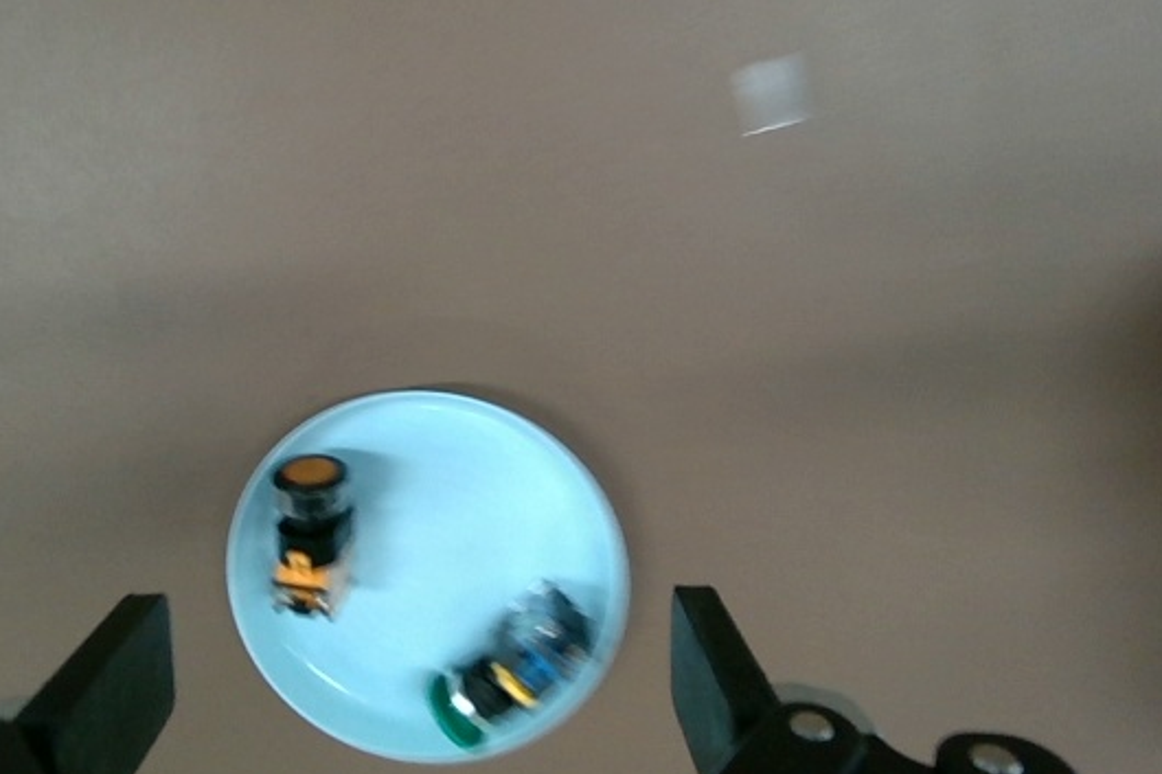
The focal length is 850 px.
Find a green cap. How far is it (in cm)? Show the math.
Location: (457, 726)
Edge pixels: (430, 687), (475, 747)
Span in the image = √((475 - 430)² + (747 - 687)²) = 75 px
Actual span ≈ 3.3 cm
Depth = focal length × actual span / span in the image = 850 × 3.3 / 75 = 37.4 cm
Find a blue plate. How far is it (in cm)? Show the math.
Location: (476, 507)
Edge pixels: (229, 576), (628, 576)
Span in the image = 628 - 229 = 399 px
Actual span ≈ 18.7 cm
Depth = focal length × actual span / span in the image = 850 × 18.7 / 399 = 39.8 cm
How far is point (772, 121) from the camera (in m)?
0.37
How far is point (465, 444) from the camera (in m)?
0.39
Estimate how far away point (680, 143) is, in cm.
37.4
